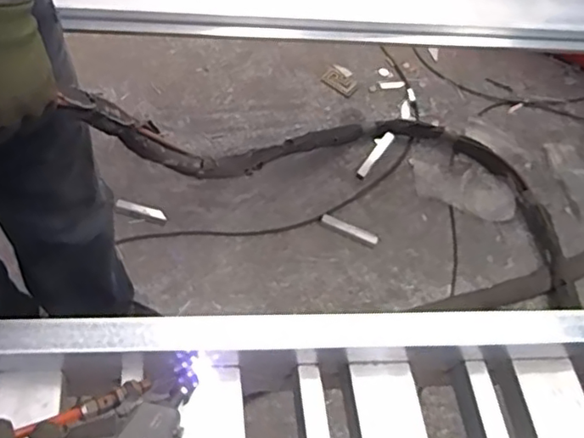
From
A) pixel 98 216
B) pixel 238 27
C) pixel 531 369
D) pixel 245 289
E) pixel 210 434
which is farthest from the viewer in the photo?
pixel 245 289

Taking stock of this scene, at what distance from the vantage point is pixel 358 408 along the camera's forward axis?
1.938ft

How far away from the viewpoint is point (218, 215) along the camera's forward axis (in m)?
1.336

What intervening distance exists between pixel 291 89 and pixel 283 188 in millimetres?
300

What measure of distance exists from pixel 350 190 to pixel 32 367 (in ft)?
3.260

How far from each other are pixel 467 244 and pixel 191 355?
974 mm

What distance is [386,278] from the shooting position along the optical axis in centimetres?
131.9

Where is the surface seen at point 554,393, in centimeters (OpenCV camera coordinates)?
(24.5, 16.2, 63.3)

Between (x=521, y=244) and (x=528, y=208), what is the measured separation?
0.306 feet

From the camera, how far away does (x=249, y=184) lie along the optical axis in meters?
1.373

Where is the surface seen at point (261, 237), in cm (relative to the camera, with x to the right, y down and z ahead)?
(-7.4, 3.6, 132.3)

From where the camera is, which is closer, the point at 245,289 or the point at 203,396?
the point at 203,396

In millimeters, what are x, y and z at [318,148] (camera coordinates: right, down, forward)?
(57, -174, 1427)

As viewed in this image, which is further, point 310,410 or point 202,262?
point 202,262

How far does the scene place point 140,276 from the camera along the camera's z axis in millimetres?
1180

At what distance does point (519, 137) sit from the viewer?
5.193 feet

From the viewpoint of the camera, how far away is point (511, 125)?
1.612 meters

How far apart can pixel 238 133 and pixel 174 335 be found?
3.133 feet

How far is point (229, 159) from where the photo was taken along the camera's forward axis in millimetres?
1107

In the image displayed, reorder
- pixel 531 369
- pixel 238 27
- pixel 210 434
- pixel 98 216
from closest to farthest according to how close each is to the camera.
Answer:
1. pixel 210 434
2. pixel 531 369
3. pixel 98 216
4. pixel 238 27

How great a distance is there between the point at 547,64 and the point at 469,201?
0.590m

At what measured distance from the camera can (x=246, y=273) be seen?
1269 millimetres
